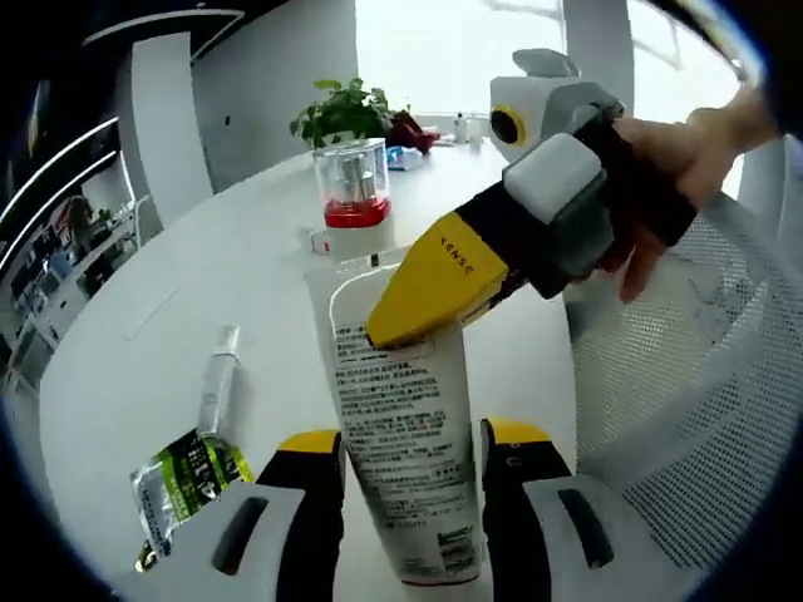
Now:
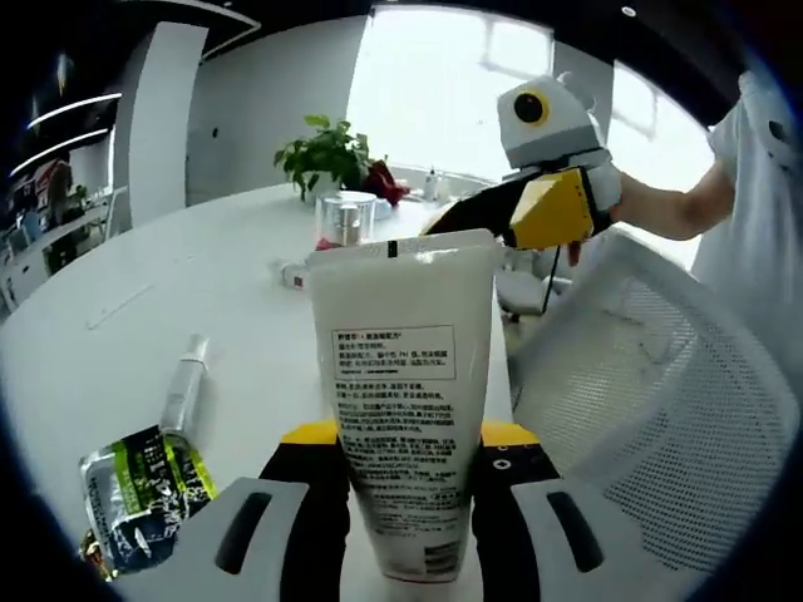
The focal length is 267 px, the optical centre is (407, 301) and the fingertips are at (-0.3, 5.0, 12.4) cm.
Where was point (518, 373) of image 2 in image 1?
[579, 319]
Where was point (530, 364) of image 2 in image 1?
[590, 310]
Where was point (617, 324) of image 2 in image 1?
[665, 261]
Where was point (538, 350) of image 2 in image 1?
[598, 294]
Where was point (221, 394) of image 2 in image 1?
[256, 385]
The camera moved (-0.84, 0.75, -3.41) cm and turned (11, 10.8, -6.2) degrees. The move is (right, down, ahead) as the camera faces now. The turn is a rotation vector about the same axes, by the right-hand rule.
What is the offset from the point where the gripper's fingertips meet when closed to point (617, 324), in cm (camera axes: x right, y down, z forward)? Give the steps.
In image 1: (665, 261)
Lens distortion: too large to triangulate
Depth by eye ≈ 19.4 cm
Right of the camera ≈ 20.1 cm
Down from the camera ≈ 2.2 cm
Offset = (right, down, depth) − fingertips = (20.1, 2.2, 19.4) − (-0.3, 5.0, 12.4) = (20.4, -2.8, 7.0) cm
Would the fingertips close on that exact spot? no
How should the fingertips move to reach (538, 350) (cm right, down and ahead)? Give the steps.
In image 1: (598, 294)
Lens distortion: too large to triangulate
Depth by eye ≈ 27.2 cm
Right of the camera ≈ 14.9 cm
Down from the camera ≈ 5.6 cm
Offset = (right, down, depth) − fingertips = (14.9, 5.6, 27.2) − (-0.3, 5.0, 12.4) = (15.2, 0.6, 14.8) cm
Would the fingertips close on that exact spot? no
